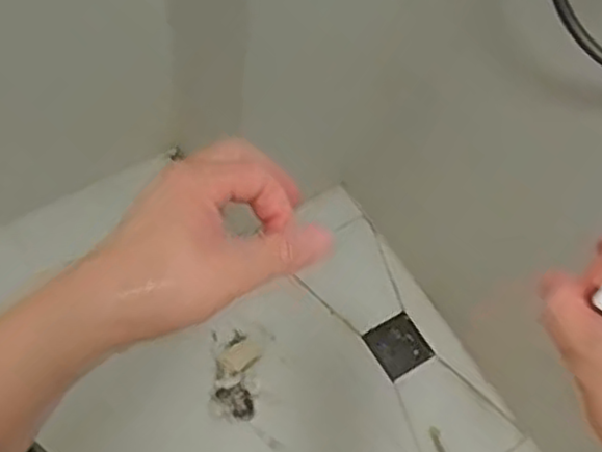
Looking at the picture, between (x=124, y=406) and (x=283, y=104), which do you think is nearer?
(x=124, y=406)

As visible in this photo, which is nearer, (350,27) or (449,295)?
(350,27)

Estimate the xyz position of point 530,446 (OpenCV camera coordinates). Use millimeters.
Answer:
(423, 405, 1374)

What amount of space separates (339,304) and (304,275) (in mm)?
90

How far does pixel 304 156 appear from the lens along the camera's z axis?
1.523 meters

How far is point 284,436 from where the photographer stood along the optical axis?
134.3 cm

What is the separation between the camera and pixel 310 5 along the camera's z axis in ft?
4.212

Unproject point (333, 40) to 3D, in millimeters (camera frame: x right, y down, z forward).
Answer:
(60, -345, 1371)

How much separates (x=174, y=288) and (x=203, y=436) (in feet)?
3.433

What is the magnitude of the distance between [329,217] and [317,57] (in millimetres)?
329

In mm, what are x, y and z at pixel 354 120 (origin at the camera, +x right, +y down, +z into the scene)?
(108, -215, 1501)

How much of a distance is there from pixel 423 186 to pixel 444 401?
1.431 feet

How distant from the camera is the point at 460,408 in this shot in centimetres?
140.5

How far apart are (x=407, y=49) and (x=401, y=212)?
1.149 feet

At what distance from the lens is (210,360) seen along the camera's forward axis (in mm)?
1339

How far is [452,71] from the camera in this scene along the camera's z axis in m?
1.432

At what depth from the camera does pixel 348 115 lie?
1.495 meters

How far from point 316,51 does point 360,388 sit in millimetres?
635

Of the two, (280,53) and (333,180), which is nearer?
(280,53)

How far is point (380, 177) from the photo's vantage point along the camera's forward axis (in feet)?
5.128

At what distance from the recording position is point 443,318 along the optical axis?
153.1 centimetres
